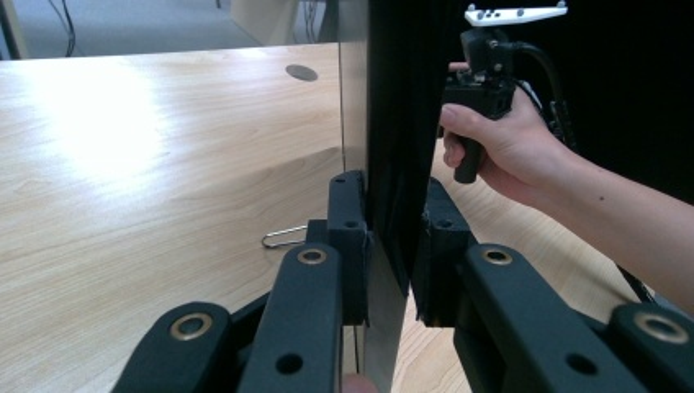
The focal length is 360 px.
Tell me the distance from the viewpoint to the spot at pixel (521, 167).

I'd estimate 31.4cm.

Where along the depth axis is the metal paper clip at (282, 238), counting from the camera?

Depth: 29.8cm.

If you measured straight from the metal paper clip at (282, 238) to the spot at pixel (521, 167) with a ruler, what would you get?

My estimate is 21.8cm.

